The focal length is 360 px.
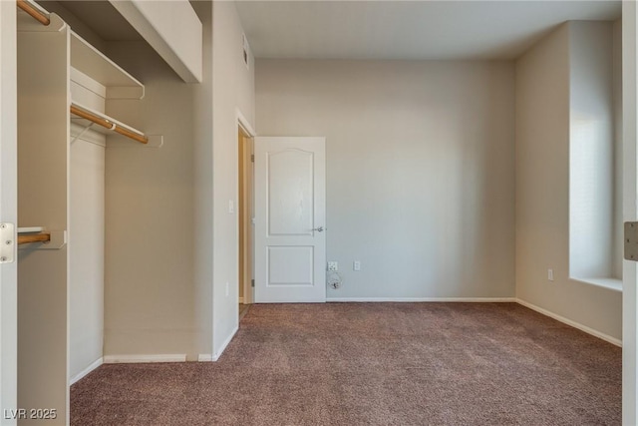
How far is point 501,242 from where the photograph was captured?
4488mm

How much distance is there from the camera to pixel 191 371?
2.47 metres

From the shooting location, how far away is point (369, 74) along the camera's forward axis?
177 inches

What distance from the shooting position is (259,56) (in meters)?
4.38

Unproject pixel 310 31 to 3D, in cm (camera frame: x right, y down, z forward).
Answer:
(-9, -193, 378)

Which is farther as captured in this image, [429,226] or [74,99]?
[429,226]

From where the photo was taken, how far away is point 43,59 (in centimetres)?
158

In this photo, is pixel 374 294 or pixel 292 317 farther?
pixel 374 294

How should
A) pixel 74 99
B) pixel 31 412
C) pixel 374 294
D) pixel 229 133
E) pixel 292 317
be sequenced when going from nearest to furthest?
pixel 31 412, pixel 74 99, pixel 229 133, pixel 292 317, pixel 374 294

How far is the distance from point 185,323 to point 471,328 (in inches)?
102

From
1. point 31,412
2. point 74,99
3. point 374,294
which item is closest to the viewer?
point 31,412

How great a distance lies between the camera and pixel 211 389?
222 cm

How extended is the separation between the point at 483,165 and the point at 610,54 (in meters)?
1.59

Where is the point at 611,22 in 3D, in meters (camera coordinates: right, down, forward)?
(2.92, -1.90, 3.54)

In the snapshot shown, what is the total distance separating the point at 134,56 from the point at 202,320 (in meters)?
2.03

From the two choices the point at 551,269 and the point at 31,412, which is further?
the point at 551,269

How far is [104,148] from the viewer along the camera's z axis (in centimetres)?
261

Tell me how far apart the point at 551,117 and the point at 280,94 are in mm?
3083

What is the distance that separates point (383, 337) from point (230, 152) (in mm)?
2115

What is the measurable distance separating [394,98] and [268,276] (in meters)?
2.73

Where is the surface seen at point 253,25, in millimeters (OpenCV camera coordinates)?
(-671, -1925, 3652)

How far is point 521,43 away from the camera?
4062 mm

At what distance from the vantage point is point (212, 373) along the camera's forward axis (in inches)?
95.7
